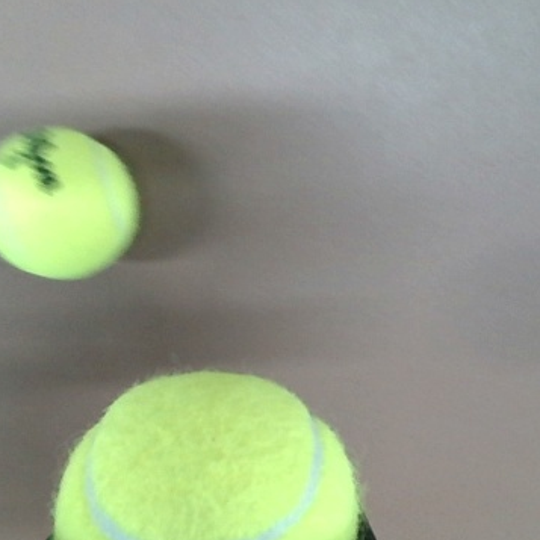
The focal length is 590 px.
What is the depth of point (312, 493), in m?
0.12
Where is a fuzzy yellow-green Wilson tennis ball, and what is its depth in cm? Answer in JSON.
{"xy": [206, 527], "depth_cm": 11.4}
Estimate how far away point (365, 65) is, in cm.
27.3
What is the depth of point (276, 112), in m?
0.28
